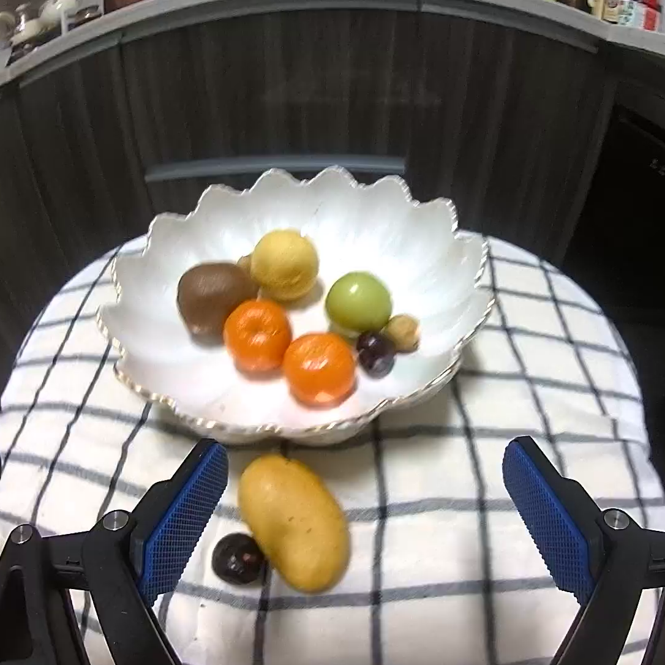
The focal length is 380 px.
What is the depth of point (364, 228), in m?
0.352
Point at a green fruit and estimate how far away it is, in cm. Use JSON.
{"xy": [357, 301], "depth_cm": 25.2}
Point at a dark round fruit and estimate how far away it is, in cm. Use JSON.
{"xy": [237, 557], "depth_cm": 15.9}
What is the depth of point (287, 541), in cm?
16.2
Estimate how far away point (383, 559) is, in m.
0.182
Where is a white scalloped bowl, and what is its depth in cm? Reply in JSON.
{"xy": [439, 257], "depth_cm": 30.2}
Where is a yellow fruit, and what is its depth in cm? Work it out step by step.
Location: (286, 264)
Edges: (255, 246), (313, 287)
Span in the image = √((313 - 255)² + (287 - 246)²) = 71 px
Actual span ≈ 5.6 cm
Distance = focal length × actual span / span in the image = 380 × 5.6 / 71 = 30.0 cm
